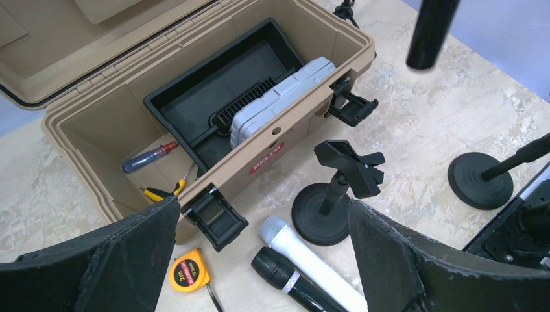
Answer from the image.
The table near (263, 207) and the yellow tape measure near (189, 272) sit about 15.7 centimetres from each other.
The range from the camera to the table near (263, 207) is 49.8 centimetres.
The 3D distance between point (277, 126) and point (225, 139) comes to 17.6 centimetres.
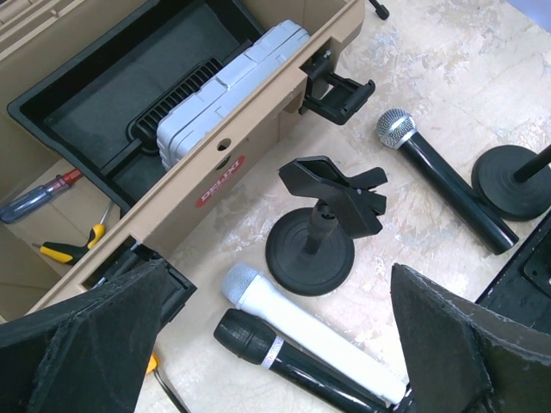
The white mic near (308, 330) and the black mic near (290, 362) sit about 3.8 centimetres from each other.
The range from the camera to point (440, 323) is 9.5 centimetres.
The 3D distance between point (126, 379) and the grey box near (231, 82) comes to 30.2 centimetres.
